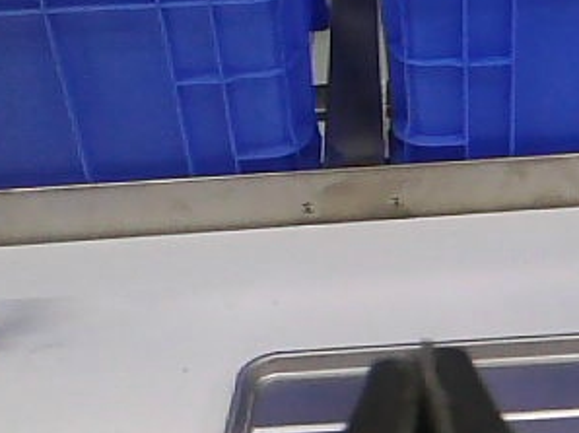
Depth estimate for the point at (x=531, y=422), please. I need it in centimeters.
41.7
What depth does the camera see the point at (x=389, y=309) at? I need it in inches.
20.3
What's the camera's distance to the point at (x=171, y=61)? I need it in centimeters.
57.4
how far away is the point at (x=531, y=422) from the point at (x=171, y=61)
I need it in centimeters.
29.8
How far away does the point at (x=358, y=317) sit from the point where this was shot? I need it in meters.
0.513
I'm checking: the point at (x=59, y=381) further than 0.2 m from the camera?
Yes.
